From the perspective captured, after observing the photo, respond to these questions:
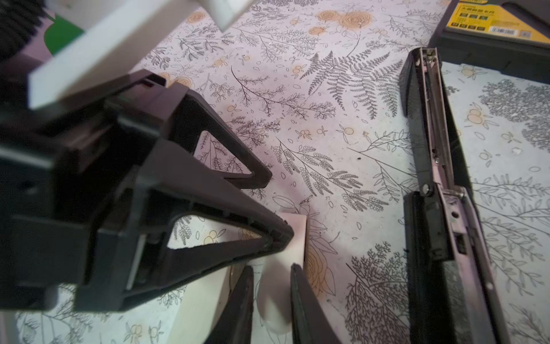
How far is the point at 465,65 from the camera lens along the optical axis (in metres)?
0.204

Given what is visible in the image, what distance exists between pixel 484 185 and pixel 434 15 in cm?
23.0

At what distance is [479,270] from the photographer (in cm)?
10.0

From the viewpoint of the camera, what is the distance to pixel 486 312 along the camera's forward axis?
9.2 cm

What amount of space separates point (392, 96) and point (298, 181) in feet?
0.435

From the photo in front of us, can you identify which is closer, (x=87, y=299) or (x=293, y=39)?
(x=87, y=299)

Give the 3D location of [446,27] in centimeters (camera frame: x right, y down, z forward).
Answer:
(17.9, -13.3, 19.6)

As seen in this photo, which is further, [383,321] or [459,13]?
[459,13]

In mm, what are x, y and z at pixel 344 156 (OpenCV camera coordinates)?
(67, -9, 177)

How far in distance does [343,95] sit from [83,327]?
297 millimetres

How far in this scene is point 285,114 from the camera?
21.2 cm

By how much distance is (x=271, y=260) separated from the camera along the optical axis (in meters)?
0.110

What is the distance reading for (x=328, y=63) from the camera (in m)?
0.239

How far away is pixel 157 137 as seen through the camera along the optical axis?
7.4cm

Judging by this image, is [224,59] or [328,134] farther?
[224,59]

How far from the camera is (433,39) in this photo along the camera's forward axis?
8.06 inches

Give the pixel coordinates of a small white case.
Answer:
(294, 238)

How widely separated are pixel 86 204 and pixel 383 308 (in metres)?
0.160
